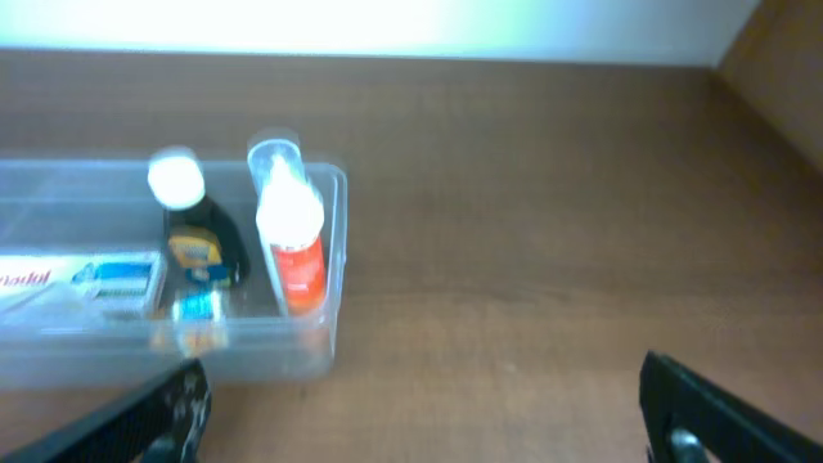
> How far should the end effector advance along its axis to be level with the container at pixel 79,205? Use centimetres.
Looks like 21 centimetres.
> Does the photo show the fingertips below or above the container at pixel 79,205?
The fingertips appear below the container at pixel 79,205 in the photo.
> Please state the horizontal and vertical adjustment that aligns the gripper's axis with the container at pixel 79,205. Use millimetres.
Move 246 millimetres left and 40 millimetres down.
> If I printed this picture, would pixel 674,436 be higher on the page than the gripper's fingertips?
No.
